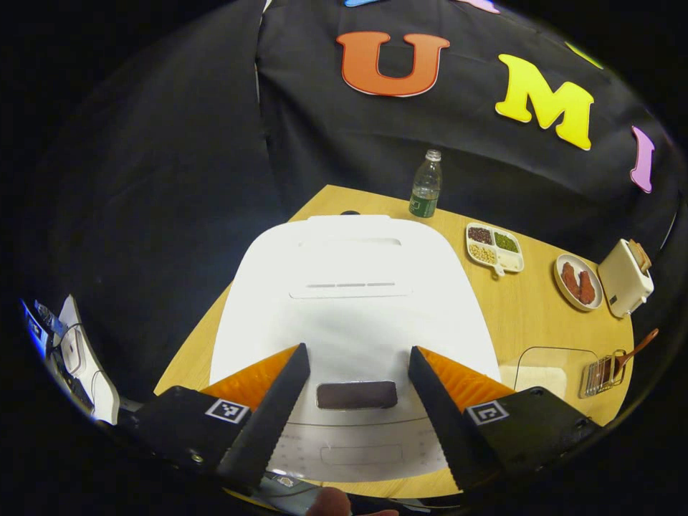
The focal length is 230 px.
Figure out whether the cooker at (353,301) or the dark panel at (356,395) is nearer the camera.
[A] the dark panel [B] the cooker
[A] the dark panel

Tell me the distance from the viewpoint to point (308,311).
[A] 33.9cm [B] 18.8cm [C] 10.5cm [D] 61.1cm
[B] 18.8cm

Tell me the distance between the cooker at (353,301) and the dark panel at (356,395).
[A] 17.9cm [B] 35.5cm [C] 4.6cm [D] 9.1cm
[D] 9.1cm

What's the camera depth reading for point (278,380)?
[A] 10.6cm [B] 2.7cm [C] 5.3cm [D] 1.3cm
[A] 10.6cm

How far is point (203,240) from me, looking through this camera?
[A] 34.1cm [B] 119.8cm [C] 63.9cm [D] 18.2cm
[C] 63.9cm

